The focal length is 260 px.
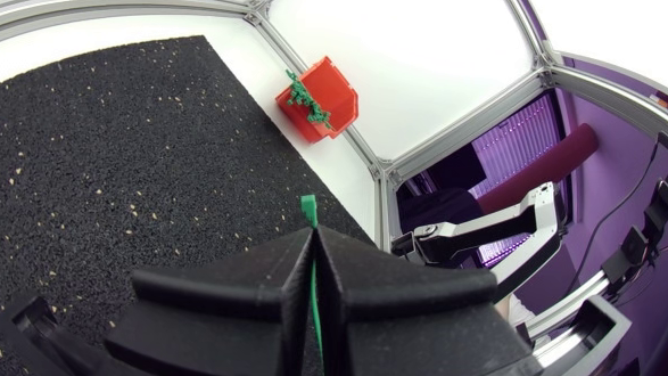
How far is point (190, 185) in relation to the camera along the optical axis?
243 mm

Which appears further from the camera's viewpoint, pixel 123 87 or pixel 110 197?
pixel 123 87

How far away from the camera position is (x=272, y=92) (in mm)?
540

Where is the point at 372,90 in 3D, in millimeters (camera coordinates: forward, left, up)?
(768, -126, 304)

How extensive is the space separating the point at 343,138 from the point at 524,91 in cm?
66.2

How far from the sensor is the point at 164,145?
230 millimetres

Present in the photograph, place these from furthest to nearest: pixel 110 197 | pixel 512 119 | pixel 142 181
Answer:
pixel 512 119
pixel 142 181
pixel 110 197

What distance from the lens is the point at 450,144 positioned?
0.802 m

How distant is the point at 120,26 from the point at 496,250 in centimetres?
409.6

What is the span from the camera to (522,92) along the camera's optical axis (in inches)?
26.16

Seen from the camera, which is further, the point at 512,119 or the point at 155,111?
the point at 512,119

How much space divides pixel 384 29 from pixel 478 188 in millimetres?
2545

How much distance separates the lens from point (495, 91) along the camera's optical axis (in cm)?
70.7

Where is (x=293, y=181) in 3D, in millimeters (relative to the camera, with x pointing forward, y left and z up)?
(420, 67, 10)

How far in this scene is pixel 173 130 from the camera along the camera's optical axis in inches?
9.79

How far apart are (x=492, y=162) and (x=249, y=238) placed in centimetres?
294.2

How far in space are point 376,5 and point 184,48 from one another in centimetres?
57.9

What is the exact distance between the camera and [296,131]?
54.3cm

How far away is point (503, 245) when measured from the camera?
3058mm

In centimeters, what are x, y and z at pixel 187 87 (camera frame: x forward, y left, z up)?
(29.5, 20.2, 13.6)

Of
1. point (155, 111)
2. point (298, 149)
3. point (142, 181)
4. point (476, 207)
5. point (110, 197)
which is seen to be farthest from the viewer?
point (476, 207)

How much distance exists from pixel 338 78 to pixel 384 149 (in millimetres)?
321

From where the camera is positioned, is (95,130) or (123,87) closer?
(95,130)
